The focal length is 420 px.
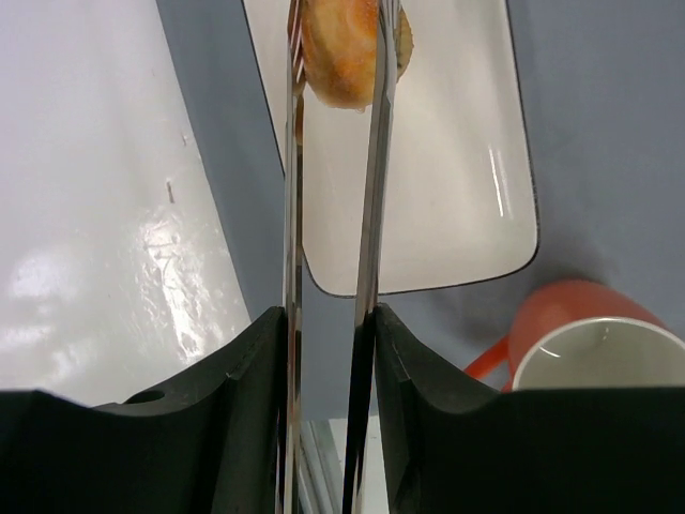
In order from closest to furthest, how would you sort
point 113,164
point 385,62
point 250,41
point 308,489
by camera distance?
point 385,62 → point 250,41 → point 113,164 → point 308,489

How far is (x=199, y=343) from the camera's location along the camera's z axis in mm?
379

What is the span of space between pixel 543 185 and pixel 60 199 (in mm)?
405

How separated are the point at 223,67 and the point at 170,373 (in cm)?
27.4

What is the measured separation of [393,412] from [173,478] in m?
0.04

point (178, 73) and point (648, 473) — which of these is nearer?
point (648, 473)

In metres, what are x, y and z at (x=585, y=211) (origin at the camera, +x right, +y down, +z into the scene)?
(0.152, -0.031, 0.264)

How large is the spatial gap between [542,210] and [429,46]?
124 millimetres

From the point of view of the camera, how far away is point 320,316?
1.087ft

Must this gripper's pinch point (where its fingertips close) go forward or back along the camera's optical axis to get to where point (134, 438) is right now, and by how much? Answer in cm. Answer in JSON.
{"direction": "back", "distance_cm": 10.3}

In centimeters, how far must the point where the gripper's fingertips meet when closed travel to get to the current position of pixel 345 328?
18.2

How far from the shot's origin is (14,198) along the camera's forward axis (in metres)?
0.40

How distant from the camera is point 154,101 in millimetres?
331

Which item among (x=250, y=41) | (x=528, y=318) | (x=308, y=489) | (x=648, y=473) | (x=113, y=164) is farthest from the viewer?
(x=308, y=489)

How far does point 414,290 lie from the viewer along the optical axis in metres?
0.30

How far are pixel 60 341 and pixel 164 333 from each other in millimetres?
135

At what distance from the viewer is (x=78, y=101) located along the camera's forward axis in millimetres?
352

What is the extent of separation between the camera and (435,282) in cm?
28.8

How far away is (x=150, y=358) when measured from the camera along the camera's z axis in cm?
40.1

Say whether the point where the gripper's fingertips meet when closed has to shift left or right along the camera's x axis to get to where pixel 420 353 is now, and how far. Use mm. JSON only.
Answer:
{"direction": "right", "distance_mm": 23}

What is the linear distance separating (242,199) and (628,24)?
26.9cm

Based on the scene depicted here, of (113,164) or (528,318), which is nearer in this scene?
(528,318)

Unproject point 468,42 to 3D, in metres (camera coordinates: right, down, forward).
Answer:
(0.071, -0.125, 0.241)

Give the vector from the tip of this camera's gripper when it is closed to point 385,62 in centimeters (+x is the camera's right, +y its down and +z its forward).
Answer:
(2.2, -10.1, 2.6)

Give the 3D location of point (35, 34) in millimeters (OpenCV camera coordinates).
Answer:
(-257, -187, 348)

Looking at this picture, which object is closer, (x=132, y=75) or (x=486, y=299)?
(x=486, y=299)

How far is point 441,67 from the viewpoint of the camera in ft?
0.83
